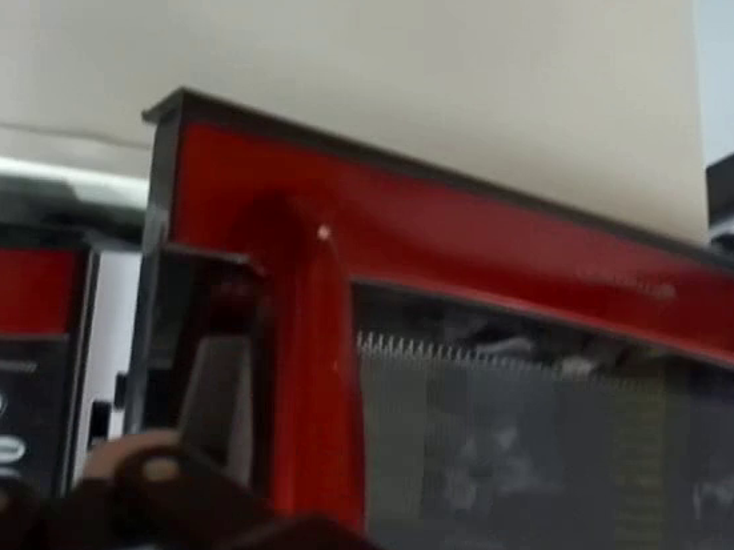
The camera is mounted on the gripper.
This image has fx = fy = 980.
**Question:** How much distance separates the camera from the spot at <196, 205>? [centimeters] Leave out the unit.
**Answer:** 28.6

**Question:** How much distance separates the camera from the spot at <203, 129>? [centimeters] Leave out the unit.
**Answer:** 29.2

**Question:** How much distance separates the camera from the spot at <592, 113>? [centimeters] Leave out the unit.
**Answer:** 51.3

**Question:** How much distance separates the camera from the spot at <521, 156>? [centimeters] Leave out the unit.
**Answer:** 49.2

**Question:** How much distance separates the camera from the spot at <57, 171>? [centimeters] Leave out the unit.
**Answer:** 42.8

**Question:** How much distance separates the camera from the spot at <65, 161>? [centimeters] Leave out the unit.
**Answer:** 42.8

